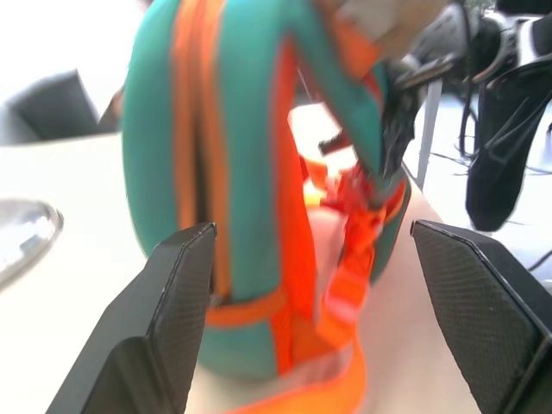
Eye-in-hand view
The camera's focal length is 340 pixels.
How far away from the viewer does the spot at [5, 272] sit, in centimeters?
About 37.3 centimeters
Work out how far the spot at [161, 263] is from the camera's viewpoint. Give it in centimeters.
About 7.2 centimeters
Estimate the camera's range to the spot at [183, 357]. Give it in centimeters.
About 6.9 centimeters
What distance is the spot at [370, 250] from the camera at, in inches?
About 9.7 inches
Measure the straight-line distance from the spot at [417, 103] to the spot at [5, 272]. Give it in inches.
About 17.5 inches
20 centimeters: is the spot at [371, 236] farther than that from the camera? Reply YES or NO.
YES
